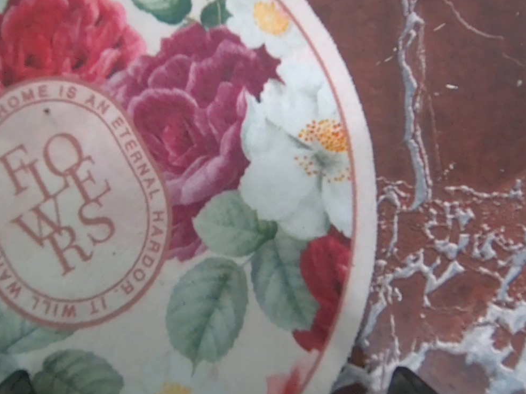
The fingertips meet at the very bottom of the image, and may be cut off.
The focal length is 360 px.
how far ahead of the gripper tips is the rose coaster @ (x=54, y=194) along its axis 29 millimetres
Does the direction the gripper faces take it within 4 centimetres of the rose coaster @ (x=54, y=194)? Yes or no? no
